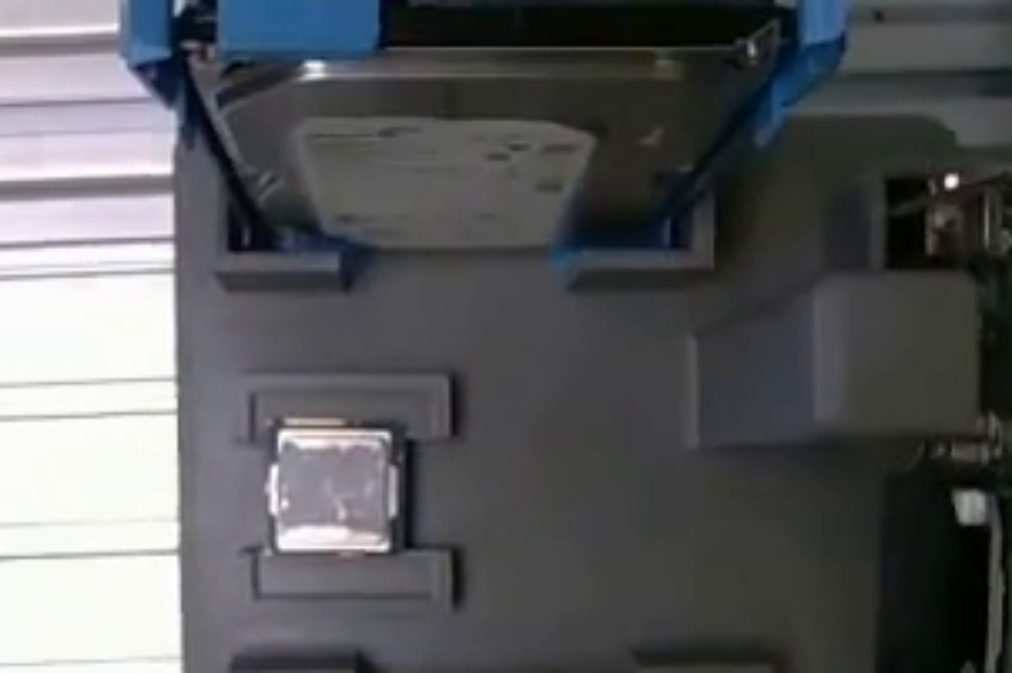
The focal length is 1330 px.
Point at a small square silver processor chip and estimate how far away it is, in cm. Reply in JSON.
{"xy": [333, 473], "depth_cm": 35.2}
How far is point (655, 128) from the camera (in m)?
0.25
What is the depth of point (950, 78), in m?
0.37
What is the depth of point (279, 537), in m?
0.35
